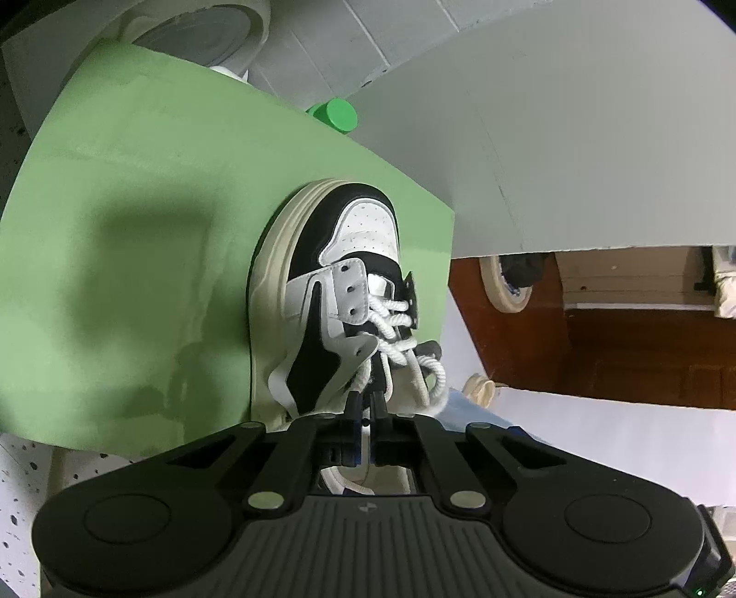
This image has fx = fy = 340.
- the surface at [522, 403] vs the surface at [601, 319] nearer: The surface at [522, 403].
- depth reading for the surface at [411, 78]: 32 centimeters.
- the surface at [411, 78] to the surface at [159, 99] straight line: 28 centimeters.
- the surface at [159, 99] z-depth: 18 centimeters.
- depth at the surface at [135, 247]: 19 centimeters.
